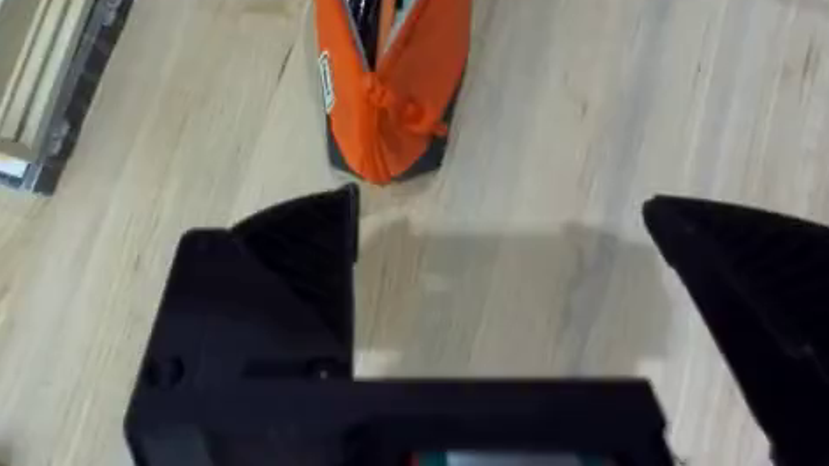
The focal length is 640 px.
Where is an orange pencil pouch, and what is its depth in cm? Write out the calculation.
Location: (391, 99)
Edges: (315, 7), (470, 7)
Span in pixels = 470 - 315 = 155 px
Real span ~ 9.4 cm
Depth = focal length * real span / span in pixels = 640 * 9.4 / 155 = 38.8 cm
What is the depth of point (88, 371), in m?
0.443
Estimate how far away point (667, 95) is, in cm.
42.1
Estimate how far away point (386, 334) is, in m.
0.416
